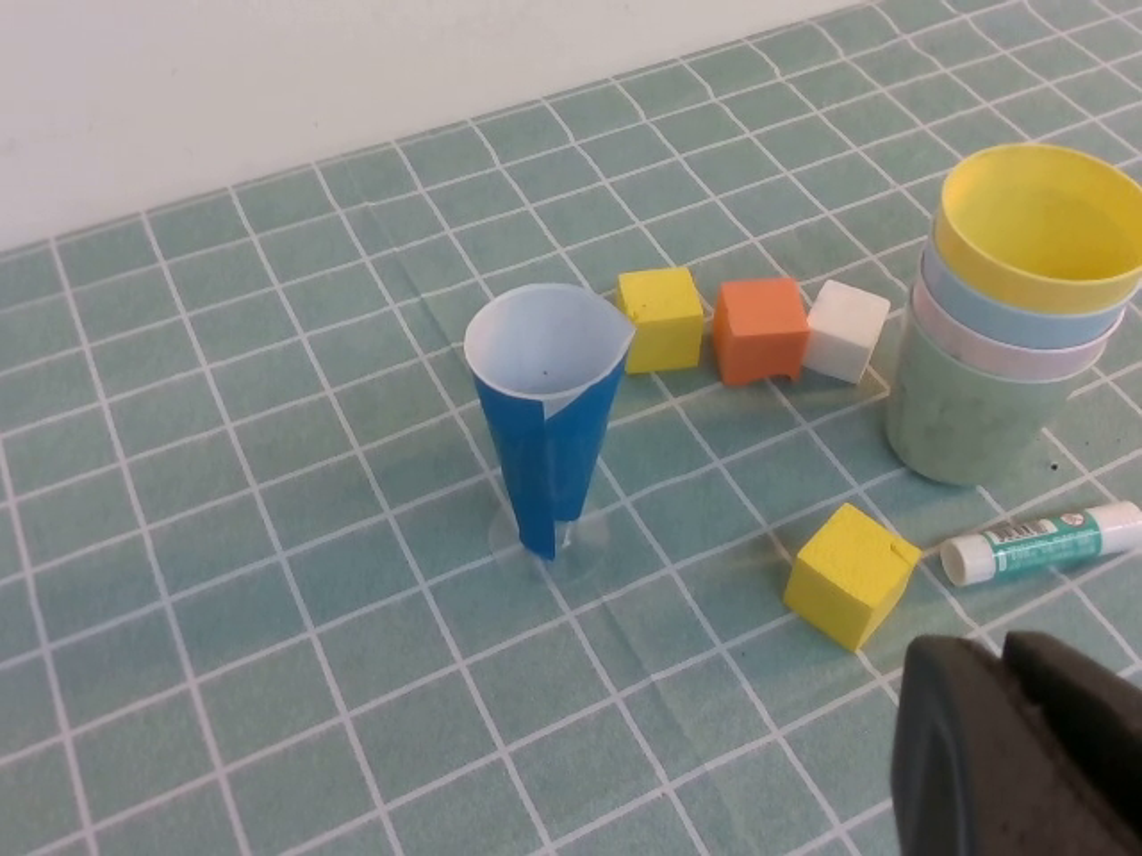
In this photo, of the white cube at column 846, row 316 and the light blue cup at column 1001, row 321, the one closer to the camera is the light blue cup.
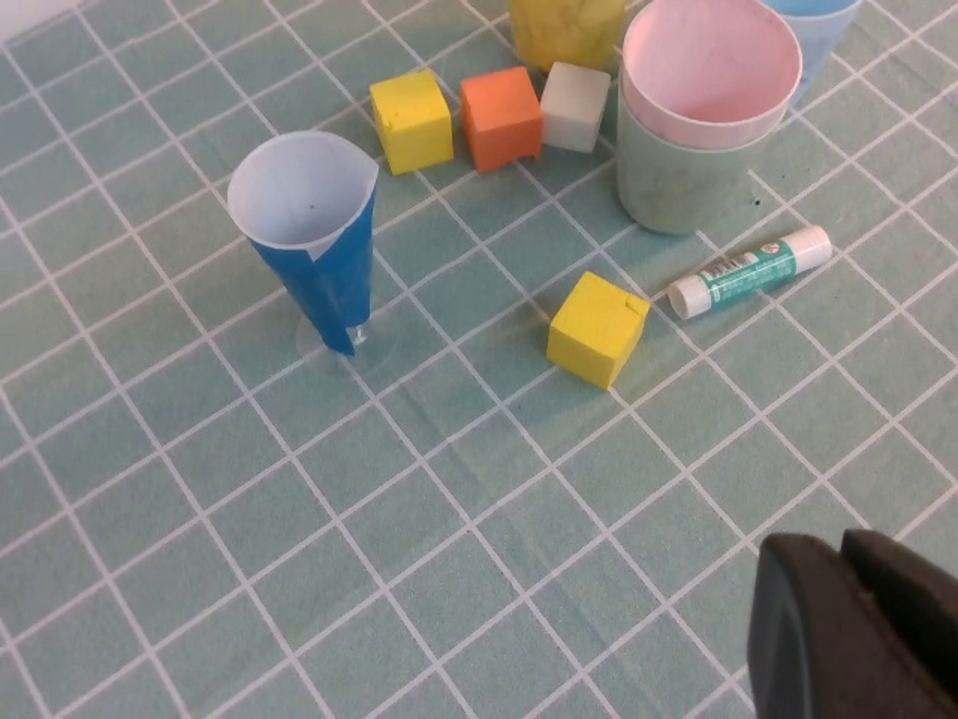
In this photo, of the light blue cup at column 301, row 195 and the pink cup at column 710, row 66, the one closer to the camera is the light blue cup.
